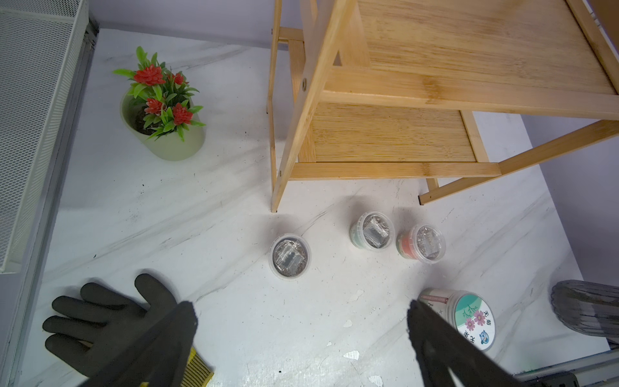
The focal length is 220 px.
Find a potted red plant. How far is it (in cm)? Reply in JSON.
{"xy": [157, 109], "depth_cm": 31.2}
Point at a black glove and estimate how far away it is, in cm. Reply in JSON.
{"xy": [108, 321], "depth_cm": 31.0}
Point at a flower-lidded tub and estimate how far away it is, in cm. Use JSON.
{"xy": [461, 307], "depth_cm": 35.7}
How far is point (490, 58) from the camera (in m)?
0.18
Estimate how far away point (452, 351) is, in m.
0.07
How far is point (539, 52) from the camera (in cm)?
19.8
